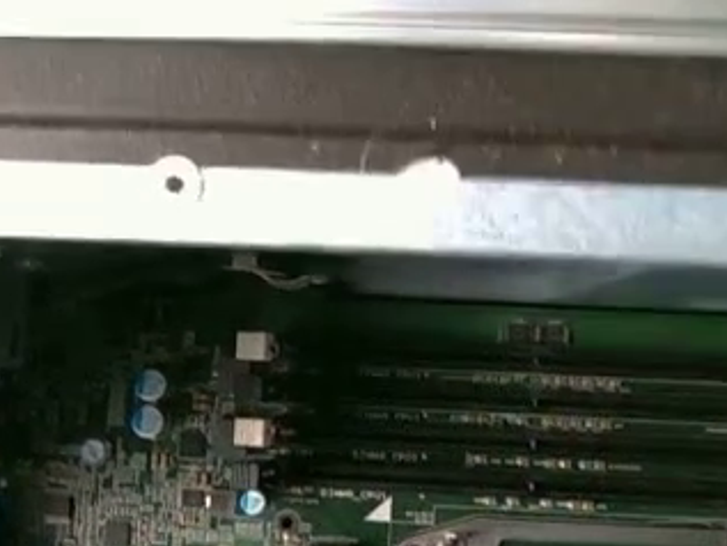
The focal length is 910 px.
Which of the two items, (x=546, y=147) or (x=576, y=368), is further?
(x=576, y=368)

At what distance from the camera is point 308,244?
8.2 cm

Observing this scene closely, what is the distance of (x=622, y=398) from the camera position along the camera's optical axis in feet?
0.740

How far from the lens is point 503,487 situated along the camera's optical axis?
0.223 meters

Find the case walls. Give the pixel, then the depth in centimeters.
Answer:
(326, 108), 8.2 centimeters

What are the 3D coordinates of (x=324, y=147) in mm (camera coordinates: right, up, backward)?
(-4, 11, -82)

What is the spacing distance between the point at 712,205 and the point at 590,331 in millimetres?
150

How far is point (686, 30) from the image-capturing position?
26.4cm

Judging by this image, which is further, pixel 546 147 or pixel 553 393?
pixel 553 393

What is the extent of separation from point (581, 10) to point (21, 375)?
184 millimetres

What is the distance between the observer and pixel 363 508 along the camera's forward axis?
22.4 centimetres

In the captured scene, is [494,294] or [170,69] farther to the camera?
[494,294]

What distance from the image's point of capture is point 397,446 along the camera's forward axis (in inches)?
8.87

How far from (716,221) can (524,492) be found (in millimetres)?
153

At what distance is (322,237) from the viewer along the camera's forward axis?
82mm

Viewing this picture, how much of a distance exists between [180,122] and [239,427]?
13.6 cm

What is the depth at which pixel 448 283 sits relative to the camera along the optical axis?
230 mm

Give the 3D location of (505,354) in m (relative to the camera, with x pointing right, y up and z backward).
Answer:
(0.035, -0.021, -0.228)
